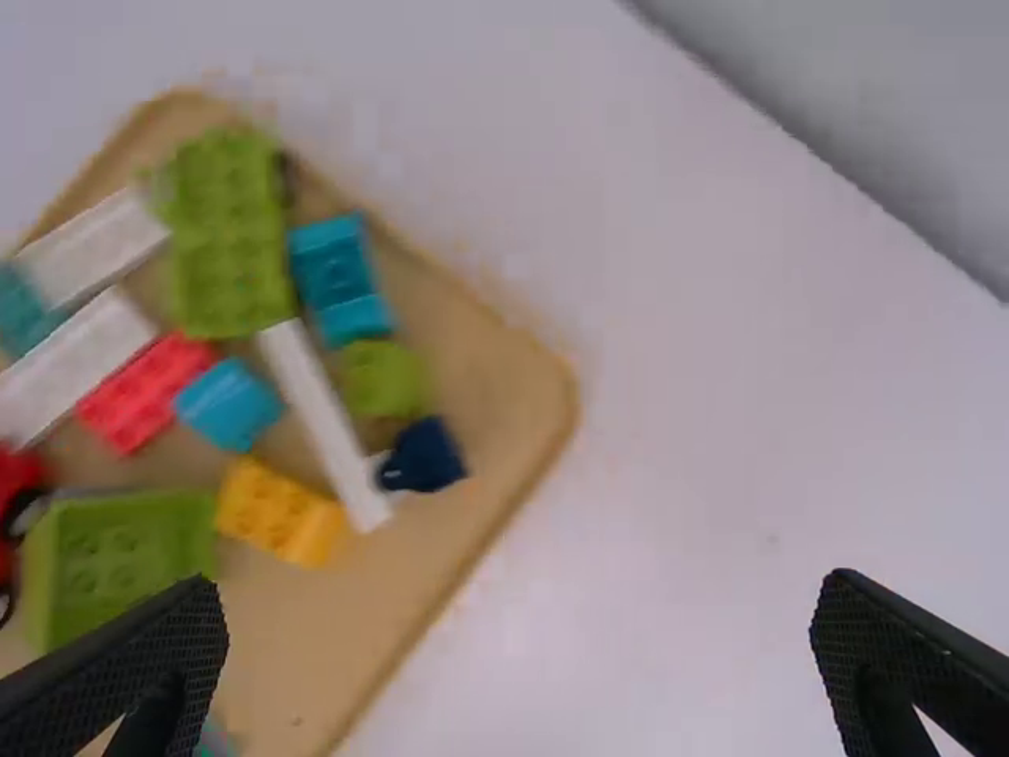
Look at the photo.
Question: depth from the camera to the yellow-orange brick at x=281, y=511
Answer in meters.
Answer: 0.281 m

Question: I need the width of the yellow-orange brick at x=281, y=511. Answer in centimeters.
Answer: 3.5 cm

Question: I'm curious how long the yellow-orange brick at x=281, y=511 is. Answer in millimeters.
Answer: 61 mm

